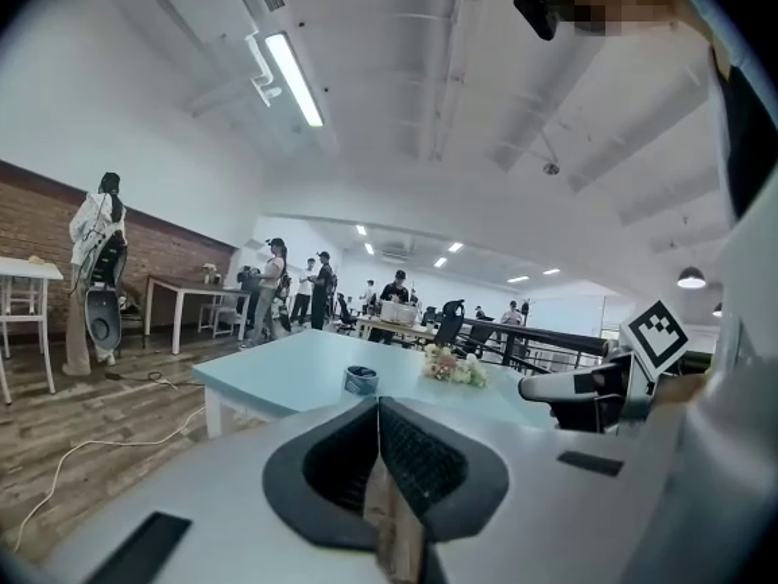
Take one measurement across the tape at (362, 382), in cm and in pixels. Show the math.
Actual size ≈ 8.0 cm
Edges: (344, 381), (378, 381)
Size in pixels = 378 - 344 = 34 px
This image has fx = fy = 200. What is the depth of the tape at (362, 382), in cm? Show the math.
Distance = focal length × actual size / size in pixels = 200 × 8.0 / 34 = 47.1 cm
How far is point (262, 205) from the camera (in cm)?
320.1
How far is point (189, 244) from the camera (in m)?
2.197
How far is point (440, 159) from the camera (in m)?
2.776
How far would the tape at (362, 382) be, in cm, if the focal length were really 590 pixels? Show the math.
Distance = focal length × actual size / size in pixels = 590 × 8.0 / 34 = 138.8 cm
